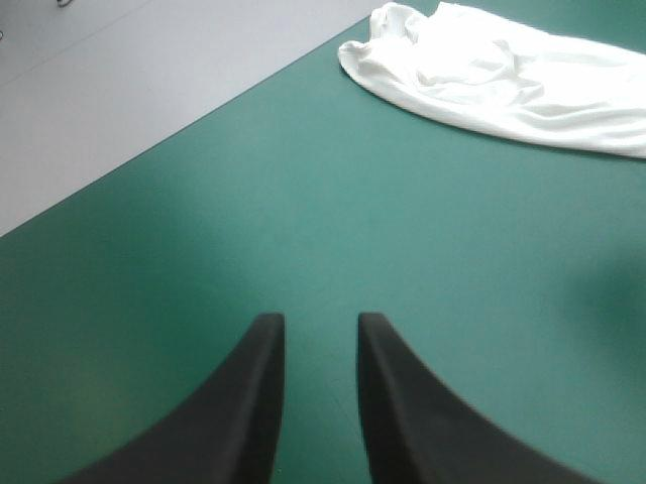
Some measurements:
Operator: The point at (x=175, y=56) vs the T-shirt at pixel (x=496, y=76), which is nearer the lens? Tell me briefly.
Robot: The T-shirt at pixel (x=496, y=76) is closer.
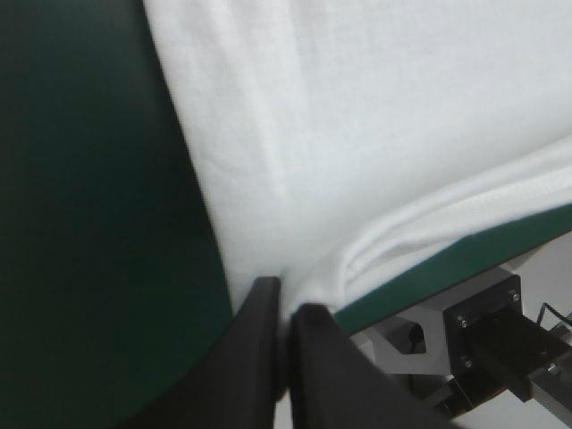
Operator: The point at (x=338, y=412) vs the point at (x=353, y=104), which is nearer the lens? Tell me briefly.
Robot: The point at (x=338, y=412) is closer.
